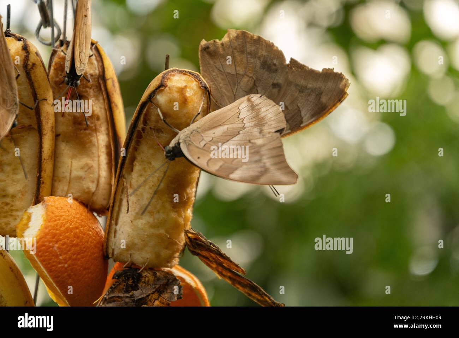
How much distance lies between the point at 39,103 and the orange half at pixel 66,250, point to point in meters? 0.092 m
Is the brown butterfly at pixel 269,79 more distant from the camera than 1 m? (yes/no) no
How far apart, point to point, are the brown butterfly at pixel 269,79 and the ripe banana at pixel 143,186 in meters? 0.107 m
